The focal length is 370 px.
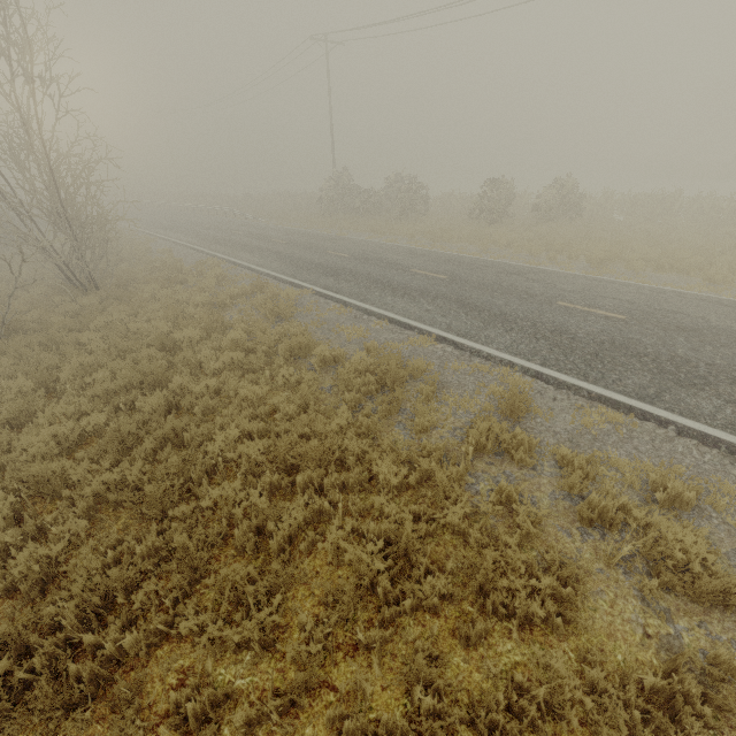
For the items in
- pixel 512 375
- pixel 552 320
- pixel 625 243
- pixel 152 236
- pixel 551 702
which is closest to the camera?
pixel 551 702

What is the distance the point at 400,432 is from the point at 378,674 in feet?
11.8

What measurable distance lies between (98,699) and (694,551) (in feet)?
20.4

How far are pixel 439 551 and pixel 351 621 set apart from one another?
4.49 ft

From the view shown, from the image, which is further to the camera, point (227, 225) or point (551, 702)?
point (227, 225)

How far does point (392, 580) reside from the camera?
171 inches

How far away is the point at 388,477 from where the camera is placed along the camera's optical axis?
17.5 ft

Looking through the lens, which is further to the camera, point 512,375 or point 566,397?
point 512,375

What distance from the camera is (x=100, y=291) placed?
14.3 m

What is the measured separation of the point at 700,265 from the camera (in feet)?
43.0

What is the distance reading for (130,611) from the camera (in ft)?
13.4

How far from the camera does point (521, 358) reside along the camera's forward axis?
8227mm

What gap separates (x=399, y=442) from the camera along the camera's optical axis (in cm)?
641

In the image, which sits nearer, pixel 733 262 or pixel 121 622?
pixel 121 622

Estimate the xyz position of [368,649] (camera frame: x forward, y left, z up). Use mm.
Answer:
(3812, -6, -2913)

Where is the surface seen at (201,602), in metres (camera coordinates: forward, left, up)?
(4.37, 1.97, -2.78)

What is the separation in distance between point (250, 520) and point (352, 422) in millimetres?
2471

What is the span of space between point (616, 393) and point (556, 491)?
287cm

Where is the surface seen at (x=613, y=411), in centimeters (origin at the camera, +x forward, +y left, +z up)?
(636, -425, -75)

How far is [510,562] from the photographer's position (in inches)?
170

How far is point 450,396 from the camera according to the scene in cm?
741

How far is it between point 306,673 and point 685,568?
160 inches

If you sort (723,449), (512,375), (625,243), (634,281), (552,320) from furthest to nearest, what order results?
(625,243)
(634,281)
(552,320)
(512,375)
(723,449)
